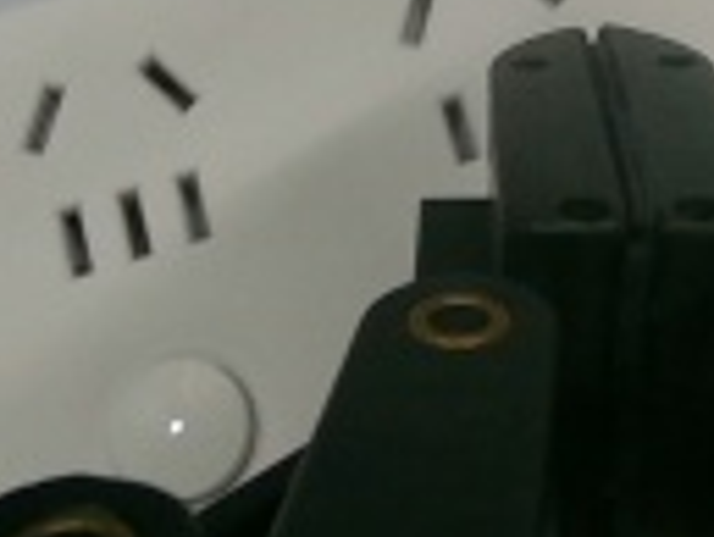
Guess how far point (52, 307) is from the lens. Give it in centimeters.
Roughly 13.0 cm
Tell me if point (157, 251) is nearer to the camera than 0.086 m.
No
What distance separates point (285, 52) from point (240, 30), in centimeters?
Roughly 0.6 cm
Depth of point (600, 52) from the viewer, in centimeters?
Roughly 11.0 cm
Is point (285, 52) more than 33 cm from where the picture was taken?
No
